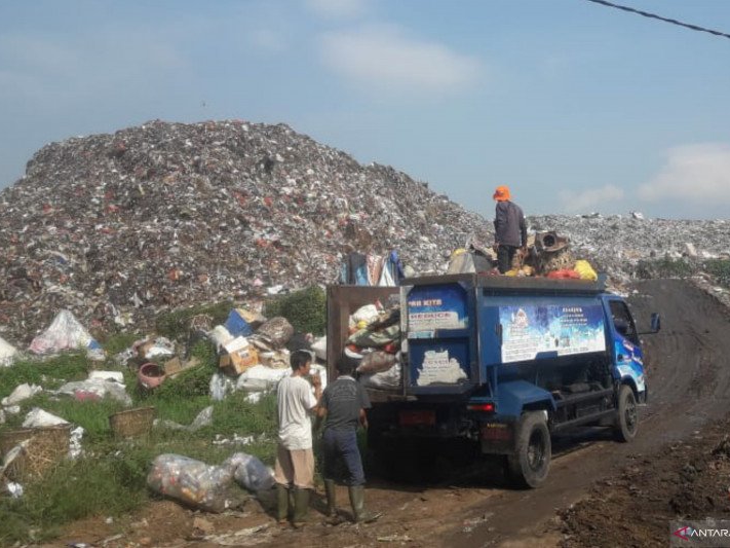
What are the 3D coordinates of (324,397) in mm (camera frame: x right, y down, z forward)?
(-364, 1119, 7195)

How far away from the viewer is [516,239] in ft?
36.6

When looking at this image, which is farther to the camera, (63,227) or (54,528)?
(63,227)

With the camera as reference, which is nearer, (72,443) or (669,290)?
(72,443)

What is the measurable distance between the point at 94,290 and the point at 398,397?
11.7 m

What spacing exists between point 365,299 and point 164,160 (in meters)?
14.2

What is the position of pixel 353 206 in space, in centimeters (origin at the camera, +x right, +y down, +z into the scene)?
(-32, -194, 2272)

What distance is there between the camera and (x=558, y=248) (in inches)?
454

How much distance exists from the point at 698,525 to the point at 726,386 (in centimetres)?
879

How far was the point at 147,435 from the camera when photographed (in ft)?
31.0

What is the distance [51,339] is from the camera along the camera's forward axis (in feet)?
50.2

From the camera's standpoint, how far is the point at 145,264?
708 inches

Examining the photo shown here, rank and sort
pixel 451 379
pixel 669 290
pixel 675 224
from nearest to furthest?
pixel 451 379
pixel 669 290
pixel 675 224

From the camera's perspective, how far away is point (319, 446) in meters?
9.13

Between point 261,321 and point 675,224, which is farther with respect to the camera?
point 675,224

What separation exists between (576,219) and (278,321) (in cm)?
3039

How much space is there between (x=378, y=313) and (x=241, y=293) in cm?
911

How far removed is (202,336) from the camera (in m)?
14.2

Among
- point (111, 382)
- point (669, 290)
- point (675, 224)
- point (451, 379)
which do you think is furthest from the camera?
point (675, 224)

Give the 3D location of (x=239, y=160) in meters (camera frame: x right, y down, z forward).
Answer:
(-3.53, -3.19, 22.36)

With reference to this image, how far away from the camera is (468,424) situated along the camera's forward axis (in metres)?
7.73

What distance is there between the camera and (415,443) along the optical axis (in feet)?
27.6

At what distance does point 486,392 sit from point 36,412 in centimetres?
592
